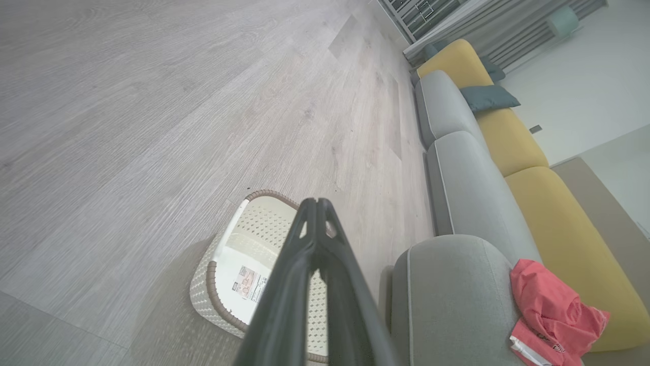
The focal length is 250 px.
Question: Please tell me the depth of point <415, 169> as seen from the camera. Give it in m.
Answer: About 1.63 metres.

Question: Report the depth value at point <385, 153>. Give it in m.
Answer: About 1.39 metres.

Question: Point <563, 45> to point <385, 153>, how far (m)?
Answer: About 3.58 metres.

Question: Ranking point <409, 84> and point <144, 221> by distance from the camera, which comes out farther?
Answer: Point <409, 84>.

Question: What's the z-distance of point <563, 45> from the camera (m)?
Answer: About 3.03 metres.

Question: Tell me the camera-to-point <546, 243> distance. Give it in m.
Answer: About 1.45 metres.

